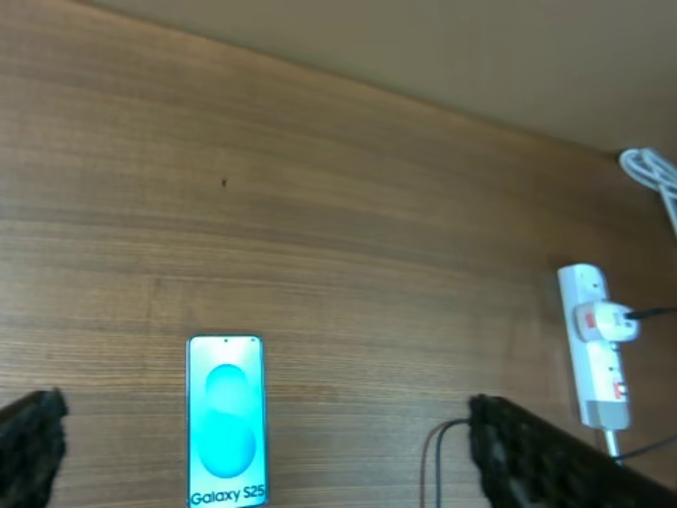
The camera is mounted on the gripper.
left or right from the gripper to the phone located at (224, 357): left
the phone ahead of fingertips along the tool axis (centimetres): 25.9
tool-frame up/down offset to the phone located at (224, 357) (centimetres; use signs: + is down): 19.3
